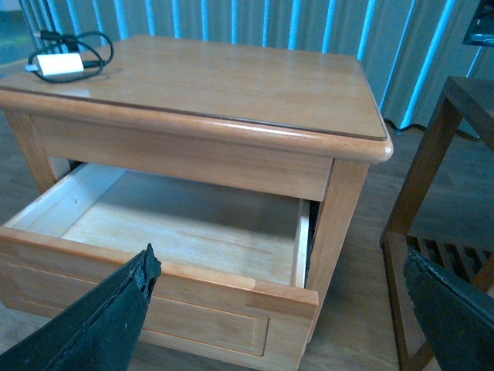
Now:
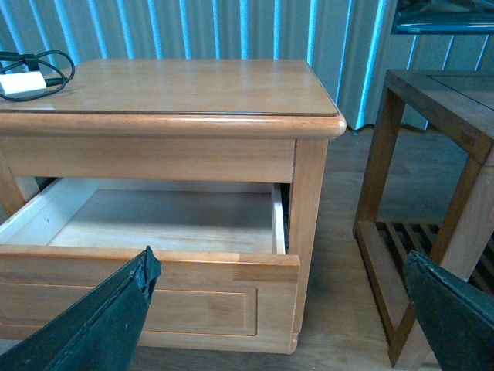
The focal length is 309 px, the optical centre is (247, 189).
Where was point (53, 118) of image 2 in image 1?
[86, 106]
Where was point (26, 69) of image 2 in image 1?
[65, 50]
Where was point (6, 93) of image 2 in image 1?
[44, 74]
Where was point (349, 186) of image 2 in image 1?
[383, 191]
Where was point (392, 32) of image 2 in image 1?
[464, 42]
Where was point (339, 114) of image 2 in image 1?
[386, 137]
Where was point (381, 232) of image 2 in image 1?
[411, 247]
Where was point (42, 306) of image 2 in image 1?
[59, 292]
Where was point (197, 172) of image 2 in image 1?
[224, 177]
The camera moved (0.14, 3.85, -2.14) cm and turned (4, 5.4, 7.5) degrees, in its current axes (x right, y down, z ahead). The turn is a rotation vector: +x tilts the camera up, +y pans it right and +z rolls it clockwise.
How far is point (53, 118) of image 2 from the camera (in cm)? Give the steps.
In image 1: (86, 106)
Lens distortion: small
With the camera's turn undone = (86, 106) rotated by (-4, -5.4, -7.5) degrees = (41, 149)
Parallax in y = 149 - 118 = 31 px
Pixels from centre = 149 - 189 = -40 px
Depth = (focal length × move down - pixels from centre × move ahead) / parallax = (309 × 3.85 - (-40) × (-2.14)) / 31 = (1189.65 - 85.6) / 31 = 1104.05 / 31 = 35.6 cm
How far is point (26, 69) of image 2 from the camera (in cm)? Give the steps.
In image 1: (65, 50)
Lens distortion: small
With the camera's turn undone = (65, 50) rotated by (-4, -5.4, -7.5) degrees = (13, 95)
Parallax in y = 95 - 69 = 26 px
Pixels from centre = 95 - 189 = -94 px
Depth = (focal length × move down - pixels from centre × move ahead) / parallax = (309 × 3.85 - (-94) × (-2.14)) / 26 = (1189.65 - 201.16) / 26 = 988.49 / 26 = 38.0 cm
